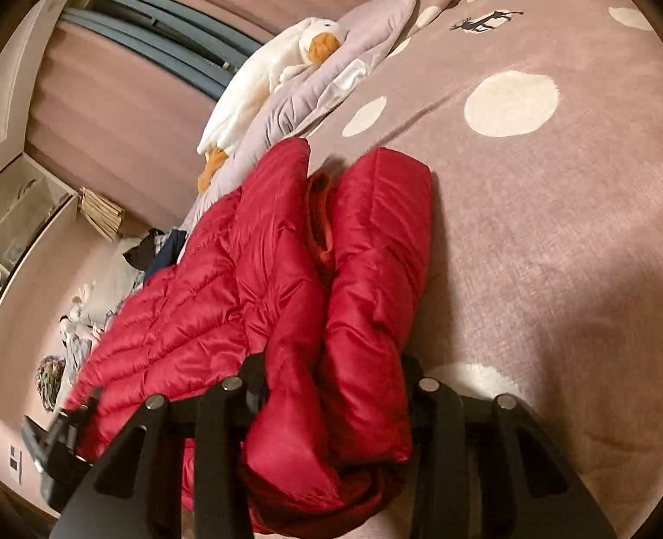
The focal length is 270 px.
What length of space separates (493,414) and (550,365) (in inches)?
1.00

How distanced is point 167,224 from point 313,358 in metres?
1.883

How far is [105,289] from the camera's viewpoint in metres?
1.139

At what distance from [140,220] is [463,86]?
6.601ft

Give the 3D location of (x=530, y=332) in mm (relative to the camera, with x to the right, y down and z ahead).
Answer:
(67, 21, 70)

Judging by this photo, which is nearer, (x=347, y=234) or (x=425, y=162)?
(x=347, y=234)

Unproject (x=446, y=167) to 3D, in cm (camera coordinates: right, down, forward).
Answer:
(6.7, -5.9, 13.7)

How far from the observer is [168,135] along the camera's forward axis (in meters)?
1.154

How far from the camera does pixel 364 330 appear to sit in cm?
8.3

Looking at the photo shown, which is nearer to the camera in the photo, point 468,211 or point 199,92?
point 468,211

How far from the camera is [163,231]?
1.592 meters

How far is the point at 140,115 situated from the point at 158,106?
0.142 metres

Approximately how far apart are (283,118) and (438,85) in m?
0.361

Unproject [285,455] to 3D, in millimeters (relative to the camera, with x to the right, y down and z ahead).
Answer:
(-11, 45, 53)

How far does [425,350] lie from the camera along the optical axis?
104 mm

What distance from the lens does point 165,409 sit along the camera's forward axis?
0.205 ft

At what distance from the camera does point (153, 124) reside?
108.3 centimetres

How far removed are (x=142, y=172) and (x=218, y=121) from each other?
42.36 inches

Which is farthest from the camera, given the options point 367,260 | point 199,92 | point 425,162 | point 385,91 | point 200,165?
point 200,165

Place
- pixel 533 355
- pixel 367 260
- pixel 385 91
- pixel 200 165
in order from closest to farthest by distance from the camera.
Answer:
pixel 533 355 → pixel 367 260 → pixel 385 91 → pixel 200 165

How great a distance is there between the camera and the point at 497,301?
8.6 cm

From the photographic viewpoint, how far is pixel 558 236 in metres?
0.071

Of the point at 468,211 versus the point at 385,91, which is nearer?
the point at 468,211
